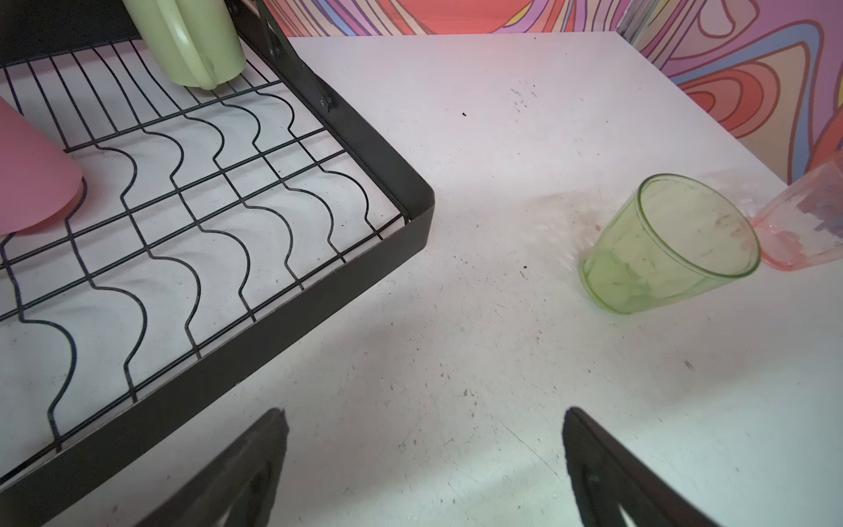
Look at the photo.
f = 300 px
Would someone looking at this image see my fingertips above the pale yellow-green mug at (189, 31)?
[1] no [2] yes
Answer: [1] no
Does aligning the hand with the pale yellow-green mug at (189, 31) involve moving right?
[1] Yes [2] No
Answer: [2] No
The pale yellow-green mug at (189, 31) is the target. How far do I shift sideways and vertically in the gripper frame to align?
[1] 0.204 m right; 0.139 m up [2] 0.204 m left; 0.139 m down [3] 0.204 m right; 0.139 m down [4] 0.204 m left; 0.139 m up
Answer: [4] 0.204 m left; 0.139 m up
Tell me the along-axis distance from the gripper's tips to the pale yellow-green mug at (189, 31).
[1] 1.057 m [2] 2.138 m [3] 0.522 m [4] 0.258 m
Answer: [4] 0.258 m
